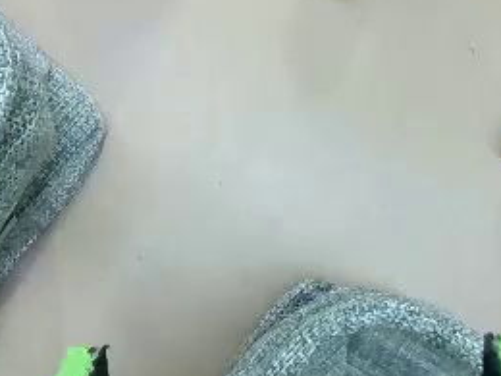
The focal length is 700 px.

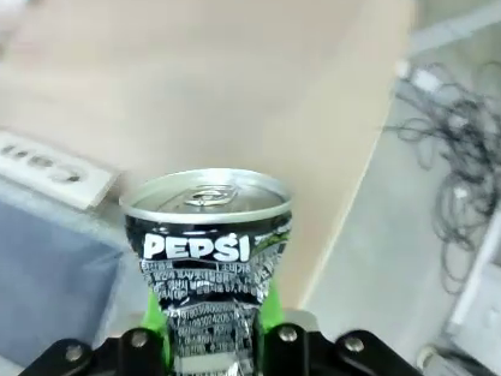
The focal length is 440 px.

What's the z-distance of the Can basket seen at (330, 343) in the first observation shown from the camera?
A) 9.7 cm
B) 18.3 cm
B) 18.3 cm
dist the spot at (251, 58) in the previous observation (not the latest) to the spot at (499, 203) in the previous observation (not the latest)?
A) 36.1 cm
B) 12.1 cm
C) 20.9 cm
B) 12.1 cm
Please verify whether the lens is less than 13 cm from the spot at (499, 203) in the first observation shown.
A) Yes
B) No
B) No
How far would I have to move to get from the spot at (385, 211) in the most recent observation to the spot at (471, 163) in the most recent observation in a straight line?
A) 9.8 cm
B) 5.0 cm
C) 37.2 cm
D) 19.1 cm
C) 37.2 cm
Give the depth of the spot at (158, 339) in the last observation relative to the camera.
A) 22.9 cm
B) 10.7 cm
B) 10.7 cm
